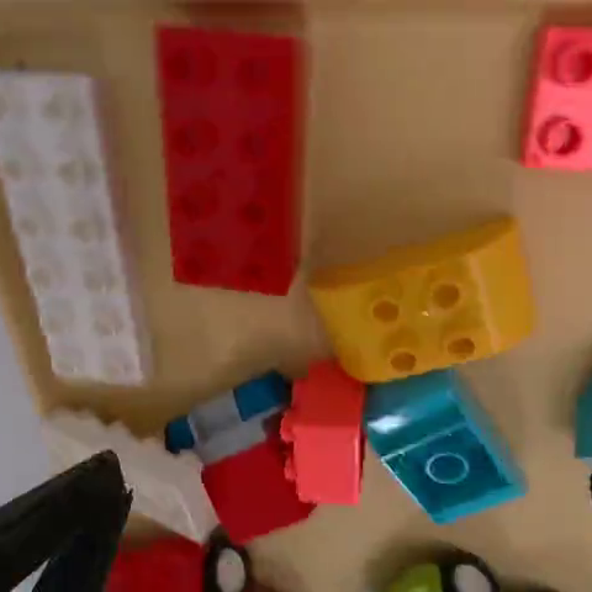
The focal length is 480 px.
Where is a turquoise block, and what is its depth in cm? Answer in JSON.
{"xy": [428, 400], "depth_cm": 14.6}
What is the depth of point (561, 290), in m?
0.148
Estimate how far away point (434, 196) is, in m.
0.140
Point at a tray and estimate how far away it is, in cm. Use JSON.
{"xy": [410, 100], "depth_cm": 12.9}
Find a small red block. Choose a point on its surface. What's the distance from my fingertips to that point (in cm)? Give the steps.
Where the fingertips would meet: pixel (360, 475), depth ≈ 9.5 cm
Small red block: pixel (326, 445), depth ≈ 14.4 cm
Forward = object depth - fingertip depth = 14.4 - 9.5 = 4.9 cm
Right of the fingertips ≈ -1.0 cm
Down from the fingertips ≈ 0.9 cm
Distance = sqrt(forward^2 + right^2 + down^2) = sqrt(4.9^2 + (-1.0)^2 + 0.9^2) = 5.1 cm
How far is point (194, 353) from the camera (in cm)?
17.2
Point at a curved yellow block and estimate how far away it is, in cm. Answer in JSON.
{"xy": [434, 302], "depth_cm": 13.3}
